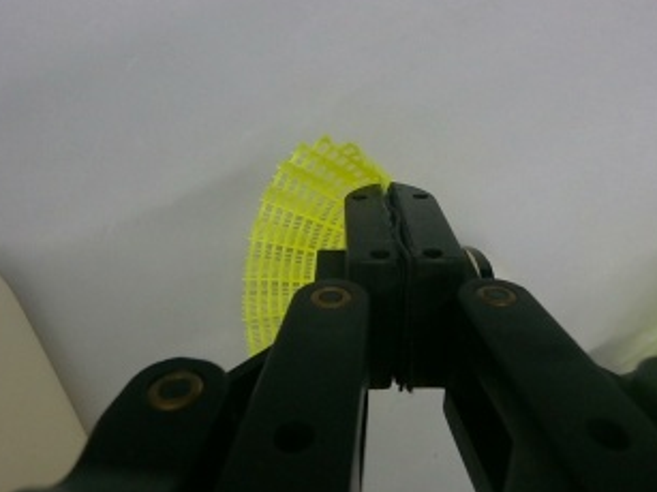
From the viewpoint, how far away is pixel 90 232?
16.0 cm

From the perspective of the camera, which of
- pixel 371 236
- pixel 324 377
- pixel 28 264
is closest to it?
pixel 324 377

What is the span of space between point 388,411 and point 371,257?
3.65 inches

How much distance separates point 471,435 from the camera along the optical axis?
7.4cm

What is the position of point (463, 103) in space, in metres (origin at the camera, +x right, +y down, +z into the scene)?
(0.049, -0.051, 0.164)

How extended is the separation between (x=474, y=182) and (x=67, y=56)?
0.481 ft

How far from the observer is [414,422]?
0.534 ft

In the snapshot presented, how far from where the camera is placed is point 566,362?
0.204ft

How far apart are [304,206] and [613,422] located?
12.2 centimetres

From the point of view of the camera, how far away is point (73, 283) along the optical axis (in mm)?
160

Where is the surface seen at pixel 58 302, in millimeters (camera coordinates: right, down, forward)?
(-90, 19, 160)

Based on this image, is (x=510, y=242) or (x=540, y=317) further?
(x=510, y=242)

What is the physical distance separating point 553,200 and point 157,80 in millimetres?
146

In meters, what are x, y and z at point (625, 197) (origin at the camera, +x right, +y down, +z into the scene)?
(0.110, -0.018, 0.165)

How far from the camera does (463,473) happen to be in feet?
0.533

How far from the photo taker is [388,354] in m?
0.089

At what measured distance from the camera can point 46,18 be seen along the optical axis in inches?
6.31

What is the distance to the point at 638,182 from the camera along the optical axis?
0.166 metres

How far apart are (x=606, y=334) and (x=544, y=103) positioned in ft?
0.288

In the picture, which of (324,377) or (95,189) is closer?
(324,377)

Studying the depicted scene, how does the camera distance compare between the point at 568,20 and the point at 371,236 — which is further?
the point at 568,20

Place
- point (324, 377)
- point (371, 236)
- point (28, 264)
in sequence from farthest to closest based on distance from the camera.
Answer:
point (28, 264)
point (371, 236)
point (324, 377)

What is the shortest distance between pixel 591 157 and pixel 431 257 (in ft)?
0.371
